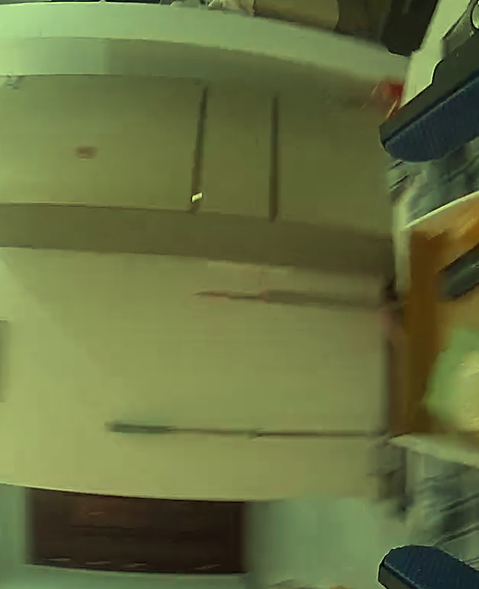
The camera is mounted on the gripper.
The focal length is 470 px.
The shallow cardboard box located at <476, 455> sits 0.34 m from the camera.
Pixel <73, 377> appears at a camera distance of 1.70 m.
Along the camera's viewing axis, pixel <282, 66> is 1.76 m out.
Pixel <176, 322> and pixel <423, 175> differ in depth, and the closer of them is pixel <423, 175>.
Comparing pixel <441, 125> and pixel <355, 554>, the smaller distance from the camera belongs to pixel <441, 125>.
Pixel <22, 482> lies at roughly 1.56 m from the camera.
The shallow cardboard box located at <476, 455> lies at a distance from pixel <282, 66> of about 1.79 m.
